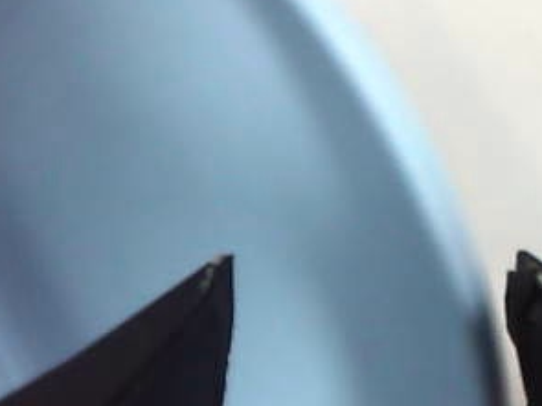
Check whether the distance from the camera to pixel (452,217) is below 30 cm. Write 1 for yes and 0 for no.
1
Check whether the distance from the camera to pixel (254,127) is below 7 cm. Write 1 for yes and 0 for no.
0
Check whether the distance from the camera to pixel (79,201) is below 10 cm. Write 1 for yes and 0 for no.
0
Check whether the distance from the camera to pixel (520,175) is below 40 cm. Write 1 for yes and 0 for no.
1
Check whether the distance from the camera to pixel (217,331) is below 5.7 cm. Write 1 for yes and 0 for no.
0
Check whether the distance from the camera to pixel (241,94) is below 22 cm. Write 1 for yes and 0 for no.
1
